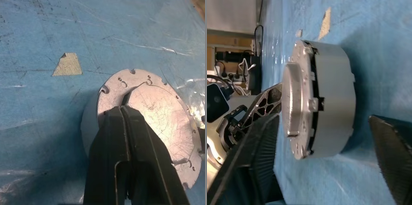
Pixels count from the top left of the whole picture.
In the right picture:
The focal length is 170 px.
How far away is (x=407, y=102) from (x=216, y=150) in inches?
7.47

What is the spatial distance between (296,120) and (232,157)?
46mm

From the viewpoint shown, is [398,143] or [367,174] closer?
[398,143]

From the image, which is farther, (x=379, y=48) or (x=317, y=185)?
(x=317, y=185)

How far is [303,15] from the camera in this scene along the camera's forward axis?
0.222m

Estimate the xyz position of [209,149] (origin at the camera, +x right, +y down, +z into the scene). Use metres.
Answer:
(-0.130, 0.061, 0.213)

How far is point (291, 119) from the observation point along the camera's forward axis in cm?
10.2

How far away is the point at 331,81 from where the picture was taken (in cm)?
9.8

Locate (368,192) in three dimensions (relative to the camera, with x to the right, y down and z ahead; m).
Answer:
(0.037, 0.056, 0.105)

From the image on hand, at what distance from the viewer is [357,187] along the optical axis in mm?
116

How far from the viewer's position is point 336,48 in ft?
0.364

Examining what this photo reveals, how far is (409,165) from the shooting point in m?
0.064

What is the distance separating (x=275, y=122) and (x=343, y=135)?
4.1 cm

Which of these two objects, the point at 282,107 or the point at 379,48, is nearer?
the point at 379,48

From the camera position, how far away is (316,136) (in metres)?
0.097

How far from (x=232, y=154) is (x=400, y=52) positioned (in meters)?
0.092

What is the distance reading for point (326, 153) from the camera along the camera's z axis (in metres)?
0.107

